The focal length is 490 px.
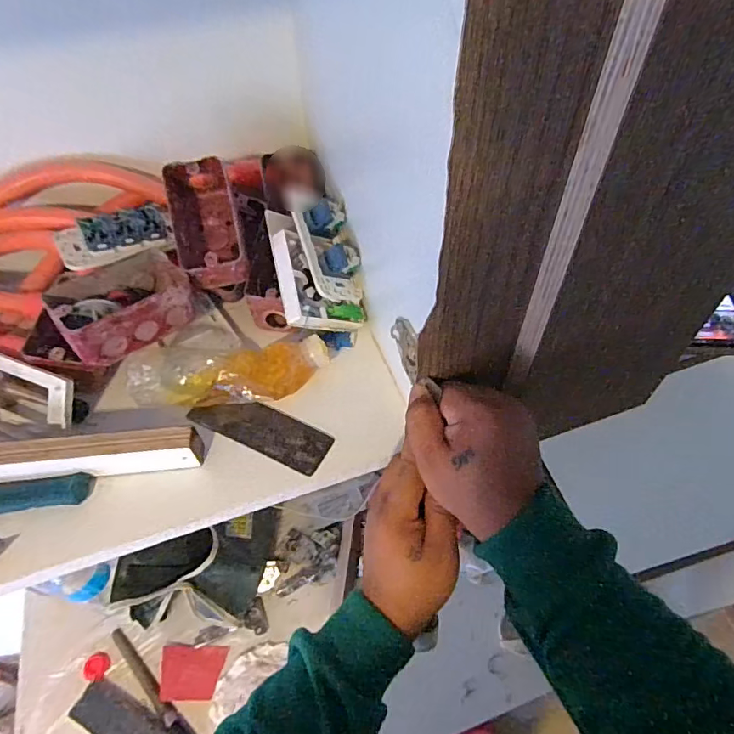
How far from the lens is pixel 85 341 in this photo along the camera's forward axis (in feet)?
1.280

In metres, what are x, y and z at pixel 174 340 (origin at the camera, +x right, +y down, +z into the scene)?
(-0.195, -0.026, 0.505)

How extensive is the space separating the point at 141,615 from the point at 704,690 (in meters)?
0.868

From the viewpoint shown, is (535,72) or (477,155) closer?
(535,72)

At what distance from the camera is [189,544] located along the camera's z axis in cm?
84.3

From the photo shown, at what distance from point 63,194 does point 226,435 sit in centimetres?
30.7

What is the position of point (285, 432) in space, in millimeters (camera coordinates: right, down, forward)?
(-71, 58, 429)

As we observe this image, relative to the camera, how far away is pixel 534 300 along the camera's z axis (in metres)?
0.302

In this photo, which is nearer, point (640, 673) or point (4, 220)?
point (640, 673)

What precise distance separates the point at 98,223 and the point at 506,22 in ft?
1.312

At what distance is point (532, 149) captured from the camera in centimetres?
22.4

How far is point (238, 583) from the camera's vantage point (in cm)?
89.0

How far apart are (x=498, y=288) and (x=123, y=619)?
96.8 cm

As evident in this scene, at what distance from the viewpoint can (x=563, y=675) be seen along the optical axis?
0.995 feet

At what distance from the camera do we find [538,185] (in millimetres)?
240

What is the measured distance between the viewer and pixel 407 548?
0.331m

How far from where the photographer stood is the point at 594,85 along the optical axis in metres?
0.207

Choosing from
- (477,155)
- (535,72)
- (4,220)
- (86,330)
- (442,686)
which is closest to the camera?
(535,72)

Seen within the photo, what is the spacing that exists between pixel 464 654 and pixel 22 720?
2.469 feet

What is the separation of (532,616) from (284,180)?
1.455ft

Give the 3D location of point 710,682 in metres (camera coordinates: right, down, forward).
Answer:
(0.205, 0.188, 0.275)

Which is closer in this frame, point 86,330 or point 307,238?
point 86,330

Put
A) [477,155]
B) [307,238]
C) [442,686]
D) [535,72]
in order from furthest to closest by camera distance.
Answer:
1. [442,686]
2. [307,238]
3. [477,155]
4. [535,72]
